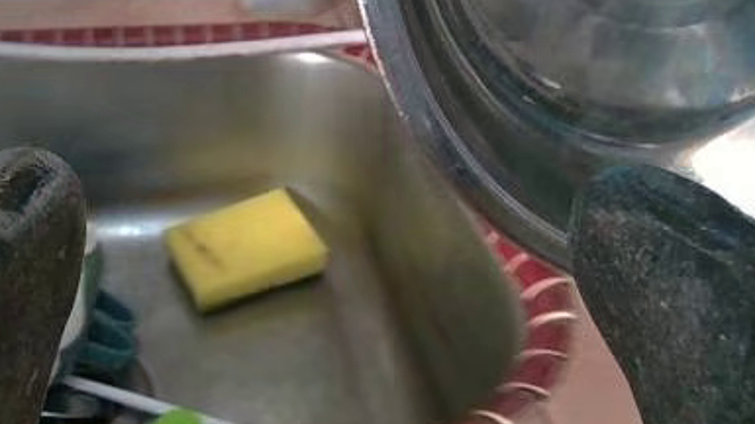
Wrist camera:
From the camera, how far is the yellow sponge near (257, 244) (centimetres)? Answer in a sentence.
The estimated depth of the yellow sponge near (257, 244) from the camera is 53.9 centimeters.
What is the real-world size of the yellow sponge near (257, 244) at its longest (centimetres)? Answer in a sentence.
The true length of the yellow sponge near (257, 244), not its pixel size, is 9.4 centimeters.
